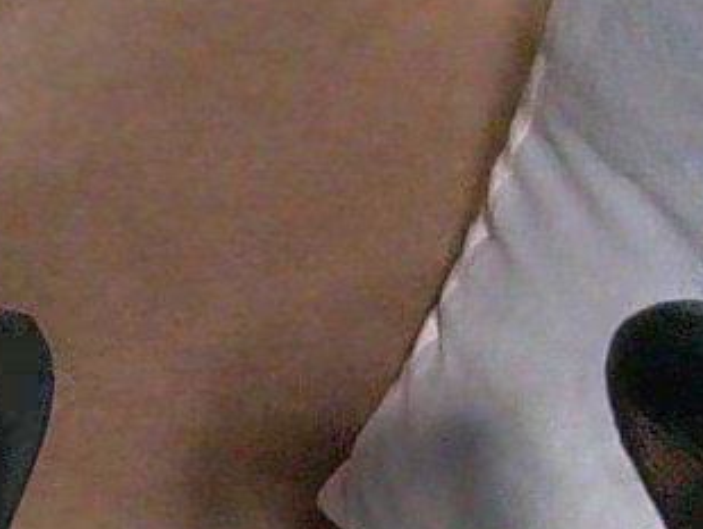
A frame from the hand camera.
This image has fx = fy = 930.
Let me know the depth of the point at (248, 198). (Unit: mm) Tell me briefly.
394 mm from the camera.
Please determine whether the point at (468, 121) is closer to the camera than the point at (150, 455). Answer yes or no.
No.
nearer the camera? the point at (1, 51) or the point at (425, 273)
Tell me briefly.
The point at (425, 273), by the look of it.
At what distance from the camera does the point at (232, 230) appear, in mm? Tell me briefly.
Somewhere near 385 mm.
What distance separates the point at (51, 182) from the camera, in mm? Answer in a sentence.
It's about 396 mm away.
I need the actual distance from the point at (1, 51) to the point at (150, 455), not the on-screen one. (Unit: mm) Tell me briefly.
~228 mm
